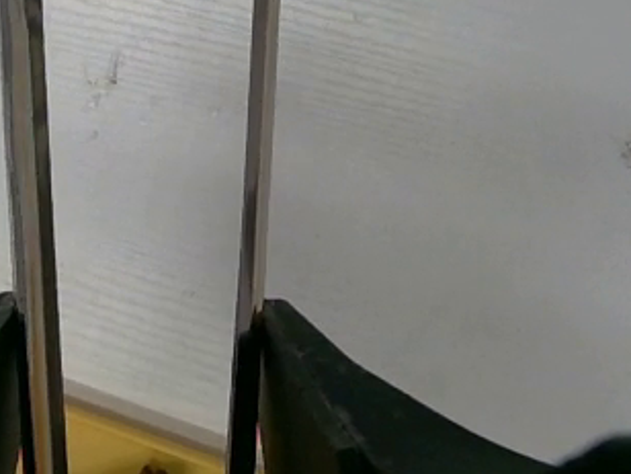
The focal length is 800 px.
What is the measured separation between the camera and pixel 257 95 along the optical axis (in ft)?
0.969

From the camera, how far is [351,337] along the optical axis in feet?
1.026

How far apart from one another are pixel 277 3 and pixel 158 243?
9.9 centimetres

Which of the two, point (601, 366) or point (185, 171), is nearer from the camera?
point (185, 171)

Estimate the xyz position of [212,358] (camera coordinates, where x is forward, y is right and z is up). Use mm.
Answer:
(313, -41, -47)

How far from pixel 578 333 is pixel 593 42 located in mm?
106

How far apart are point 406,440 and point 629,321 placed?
25.6cm

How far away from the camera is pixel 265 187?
301 mm

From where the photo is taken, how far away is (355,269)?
309 mm

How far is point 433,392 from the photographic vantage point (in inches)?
12.56

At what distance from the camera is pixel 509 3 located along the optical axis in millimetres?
294

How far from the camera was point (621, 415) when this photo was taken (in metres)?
0.324

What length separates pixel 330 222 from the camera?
0.305 metres

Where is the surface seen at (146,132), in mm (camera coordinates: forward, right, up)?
(295, -64, 39)

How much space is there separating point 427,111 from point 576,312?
9.3 centimetres

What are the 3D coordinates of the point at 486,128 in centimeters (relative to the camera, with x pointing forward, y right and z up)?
(30.2, 6.0, 3.9)

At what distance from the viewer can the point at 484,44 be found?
296 millimetres

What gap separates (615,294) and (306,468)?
246 millimetres

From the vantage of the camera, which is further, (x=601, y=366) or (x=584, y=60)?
(x=601, y=366)

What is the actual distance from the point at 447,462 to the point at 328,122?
23.1cm
